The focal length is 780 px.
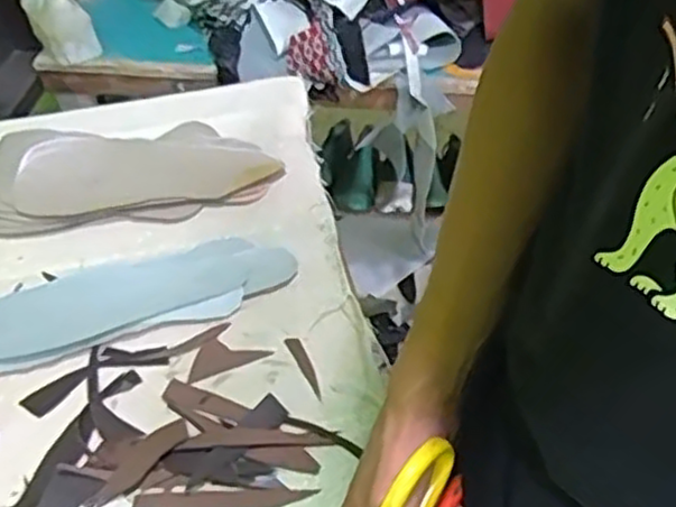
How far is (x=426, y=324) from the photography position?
0.449 metres

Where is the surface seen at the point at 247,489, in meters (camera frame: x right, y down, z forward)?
(-0.071, 0.188, 0.612)

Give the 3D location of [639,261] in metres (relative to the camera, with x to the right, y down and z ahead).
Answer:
(0.114, 0.003, 0.287)

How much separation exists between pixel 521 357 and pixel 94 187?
1.873ft

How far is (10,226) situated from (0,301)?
0.096 metres

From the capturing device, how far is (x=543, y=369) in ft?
1.179

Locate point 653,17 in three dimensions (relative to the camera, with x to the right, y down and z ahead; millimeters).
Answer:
(106, -79, 262)

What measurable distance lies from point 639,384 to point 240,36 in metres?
0.986

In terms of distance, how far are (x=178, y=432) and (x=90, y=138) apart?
0.372 metres

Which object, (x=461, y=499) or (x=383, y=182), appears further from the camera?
(x=383, y=182)

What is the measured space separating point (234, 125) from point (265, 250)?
18.9cm

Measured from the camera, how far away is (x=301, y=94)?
3.189 ft

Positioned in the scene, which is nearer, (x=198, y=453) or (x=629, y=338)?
(x=629, y=338)

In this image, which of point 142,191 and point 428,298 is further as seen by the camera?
point 142,191

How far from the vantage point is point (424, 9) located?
3.914 feet

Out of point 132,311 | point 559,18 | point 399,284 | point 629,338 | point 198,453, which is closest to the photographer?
point 629,338

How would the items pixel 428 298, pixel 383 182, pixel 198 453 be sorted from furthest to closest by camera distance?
pixel 383 182, pixel 198 453, pixel 428 298

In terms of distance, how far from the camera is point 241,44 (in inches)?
46.37

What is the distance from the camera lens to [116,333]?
72.3 centimetres

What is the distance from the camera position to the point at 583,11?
1.299ft

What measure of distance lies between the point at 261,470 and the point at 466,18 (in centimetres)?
84.6

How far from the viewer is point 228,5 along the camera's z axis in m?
1.211

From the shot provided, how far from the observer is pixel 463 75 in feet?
3.761
